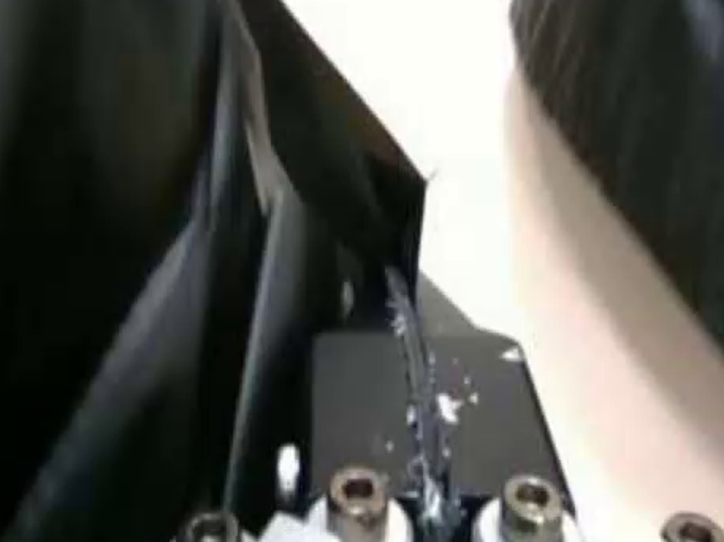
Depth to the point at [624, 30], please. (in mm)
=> Close to 390mm.
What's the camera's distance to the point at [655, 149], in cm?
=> I'd estimate 37.6cm.
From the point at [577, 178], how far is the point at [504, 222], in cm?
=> Best guess: 6.4cm.
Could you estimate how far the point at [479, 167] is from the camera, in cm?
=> 54.4cm.
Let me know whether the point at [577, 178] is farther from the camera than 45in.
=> no
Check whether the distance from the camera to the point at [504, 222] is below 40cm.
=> no
